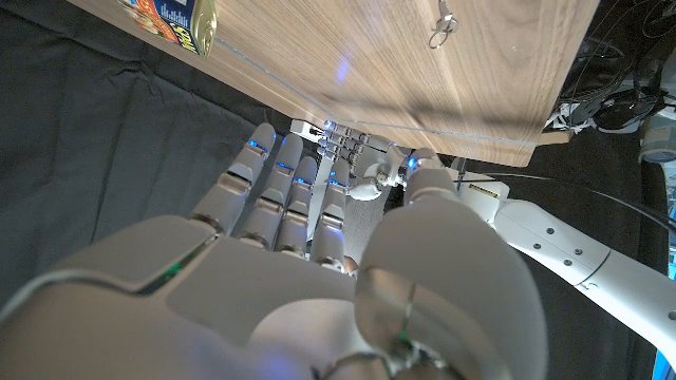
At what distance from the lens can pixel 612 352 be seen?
1229 mm

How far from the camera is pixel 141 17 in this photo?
271 mm

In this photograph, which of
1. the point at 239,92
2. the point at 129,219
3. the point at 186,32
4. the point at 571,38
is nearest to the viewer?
the point at 571,38

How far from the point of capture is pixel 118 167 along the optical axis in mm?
579

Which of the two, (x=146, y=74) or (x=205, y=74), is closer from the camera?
(x=146, y=74)

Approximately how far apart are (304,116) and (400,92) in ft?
1.52

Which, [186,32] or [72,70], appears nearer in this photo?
[186,32]

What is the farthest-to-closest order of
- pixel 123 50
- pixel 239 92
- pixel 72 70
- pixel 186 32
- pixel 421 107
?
pixel 239 92
pixel 123 50
pixel 72 70
pixel 421 107
pixel 186 32

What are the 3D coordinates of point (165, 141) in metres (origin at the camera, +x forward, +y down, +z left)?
(0.645, -0.137, 0.463)

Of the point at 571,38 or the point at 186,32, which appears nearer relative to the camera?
the point at 571,38

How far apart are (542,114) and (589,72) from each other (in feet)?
3.91

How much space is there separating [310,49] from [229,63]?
0.26m

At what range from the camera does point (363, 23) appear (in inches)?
9.85

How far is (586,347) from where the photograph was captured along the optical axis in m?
1.27

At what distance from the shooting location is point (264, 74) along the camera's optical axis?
500 mm

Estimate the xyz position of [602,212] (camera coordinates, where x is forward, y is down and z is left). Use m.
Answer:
(1.369, 0.091, -1.573)

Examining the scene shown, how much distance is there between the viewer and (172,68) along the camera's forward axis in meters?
0.61

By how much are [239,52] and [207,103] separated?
34.8cm

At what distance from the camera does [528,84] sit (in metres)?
0.27

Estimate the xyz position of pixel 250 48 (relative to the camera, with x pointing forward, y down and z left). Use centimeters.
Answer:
(39.1, -22.8, 13.8)

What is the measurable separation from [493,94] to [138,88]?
29.08 inches

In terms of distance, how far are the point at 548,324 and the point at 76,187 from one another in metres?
2.09

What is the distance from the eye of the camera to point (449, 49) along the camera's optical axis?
0.812 ft
